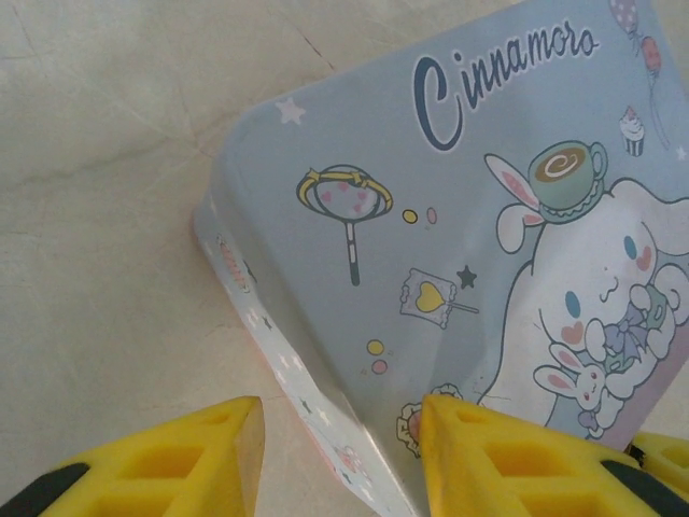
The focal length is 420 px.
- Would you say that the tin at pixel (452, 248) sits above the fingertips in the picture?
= yes
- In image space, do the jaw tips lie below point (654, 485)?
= no
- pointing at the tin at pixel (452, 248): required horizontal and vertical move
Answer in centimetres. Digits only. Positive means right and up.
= (2.8, 2.9)
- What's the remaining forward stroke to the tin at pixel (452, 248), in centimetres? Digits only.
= 2.8
